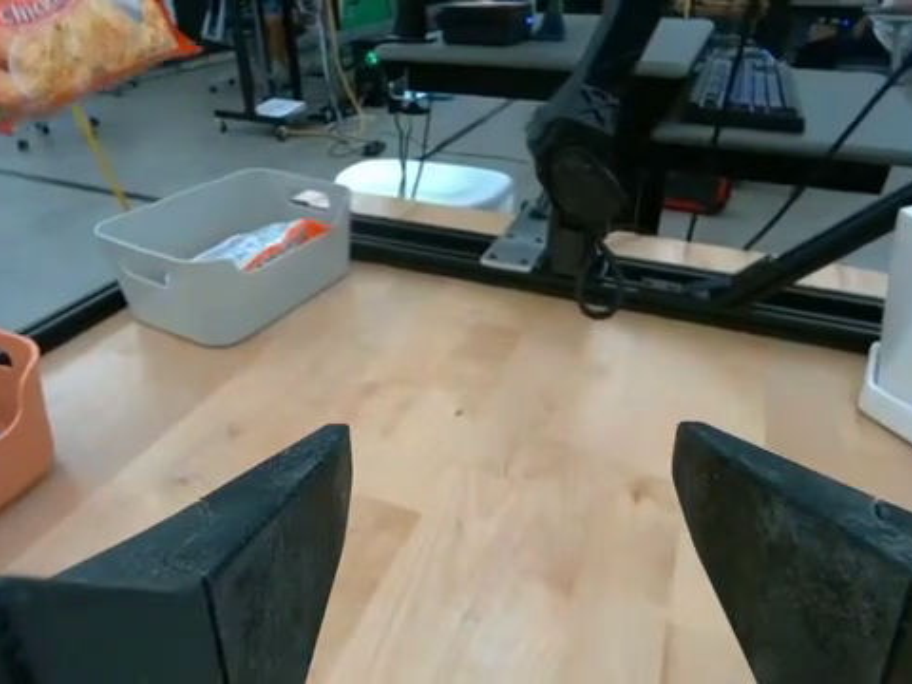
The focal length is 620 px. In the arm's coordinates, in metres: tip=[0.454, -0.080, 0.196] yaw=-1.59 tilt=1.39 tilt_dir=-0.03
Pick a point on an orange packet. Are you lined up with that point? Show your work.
Orange packet: at (37, 54)
Going straight down, the gripper lands: below the picture
Error right in the picture ≈ -0.264 m
Error up in the picture ≈ 0.320 m
Picture right, in the arm's axes = (cos(yaw), sin(yaw)) = (cos(-1.59), sin(-1.59)) = (-0.019, -1.000)
Picture up, in the arm's axes = (-sin(yaw), cos(yaw)) = (1.000, -0.019)
Move = error right × picture right + error up × picture up = -0.264 × (-0.019, -1.000) + 0.320 × (1.000, -0.019) = (0.325, 0.258) m
Goal = tip + move = (0.454, -0.080) + (0.325, 0.258) = (0.779, 0.178) m
Distance to move = √(0.325² + 0.258²) = 0.415 m
Lined up (within 0.02 m)? 0.415 ≥ 0.02, so no
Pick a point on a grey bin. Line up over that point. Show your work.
Grey bin: at (206, 301)
Going straight down, the gripper lands: below the picture
Error right in the picture ≈ -0.199 m
Error up in the picture ≈ 0.343 m
Picture right, in the arm's axes = (cos(yaw), sin(yaw)) = (cos(-1.59), sin(-1.59)) = (-0.019, -1.000)
Picture up, in the arm's axes = (-sin(yaw), cos(yaw)) = (1.000, -0.019)
Move = error right × picture right + error up × picture up = -0.199 × (-0.019, -1.000) + 0.343 × (1.000, -0.019) = (0.347, 0.192) m
Goal = tip + move = (0.454, -0.080) + (0.347, 0.192) = (0.801, 0.112) m
Distance to move = √(0.347² + 0.192²) = 0.397 m
Lined up before moving (within 0.02 m)? 0.397 ≥ 0.02, so no
